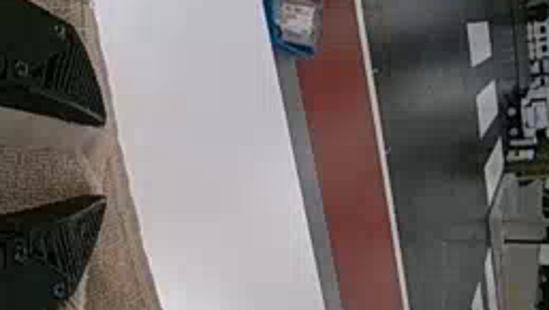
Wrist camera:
Which sits further from the lens, point 353,308 or point 466,78? Return JSON. Answer: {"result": "point 466,78"}
Which sits closer to the camera, point 545,31 or point 447,257, in this frame? Return JSON. Answer: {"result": "point 447,257"}
Taking depth into account, what's the distance between point 545,31 and point 362,270 in meters? Return JSON. Answer: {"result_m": 12.15}
Depth reading at point 362,270 in meters? Return JSON. Answer: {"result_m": 2.55}
